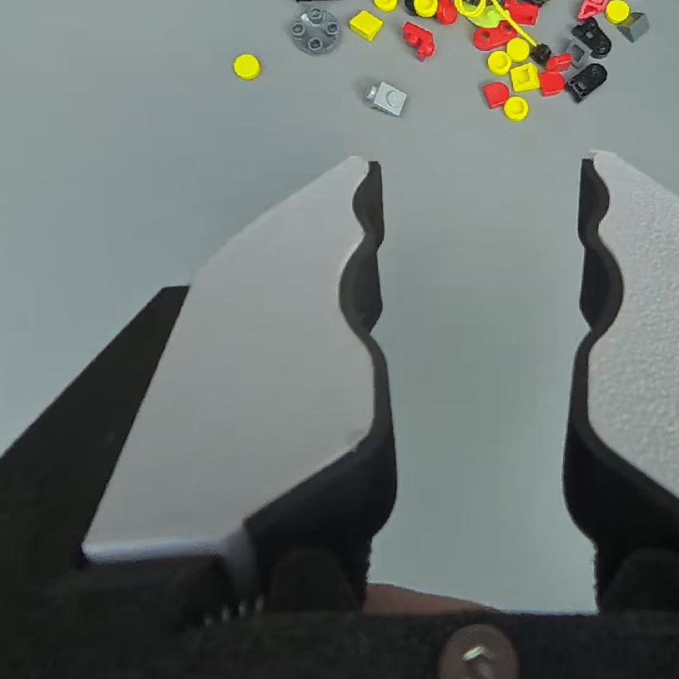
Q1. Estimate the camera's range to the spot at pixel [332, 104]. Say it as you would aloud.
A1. two hundred nineteen millimetres

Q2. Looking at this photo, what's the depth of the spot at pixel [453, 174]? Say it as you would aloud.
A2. two hundred twelve millimetres

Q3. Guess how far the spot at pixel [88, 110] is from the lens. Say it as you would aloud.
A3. two hundred thirty-one millimetres

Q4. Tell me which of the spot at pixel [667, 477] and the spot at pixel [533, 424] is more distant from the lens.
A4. the spot at pixel [533, 424]

